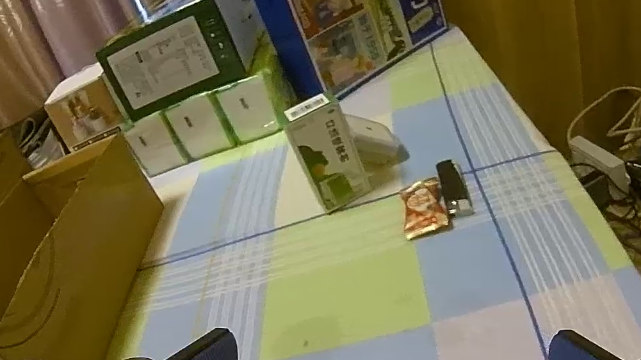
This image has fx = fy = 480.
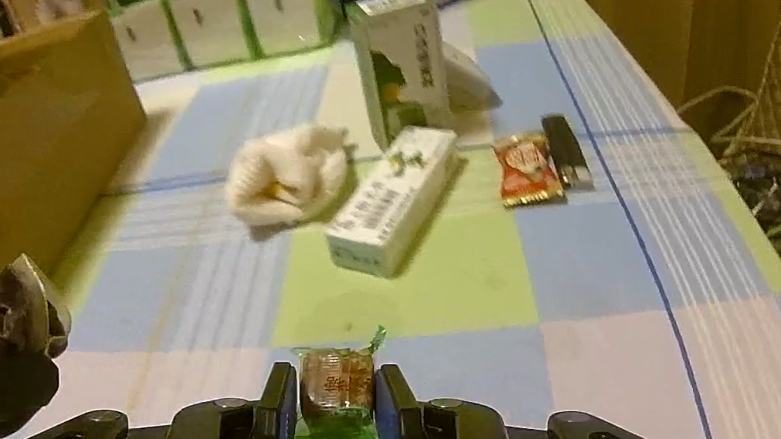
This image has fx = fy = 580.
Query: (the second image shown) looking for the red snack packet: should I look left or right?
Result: Right.
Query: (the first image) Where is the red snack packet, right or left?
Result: Right.
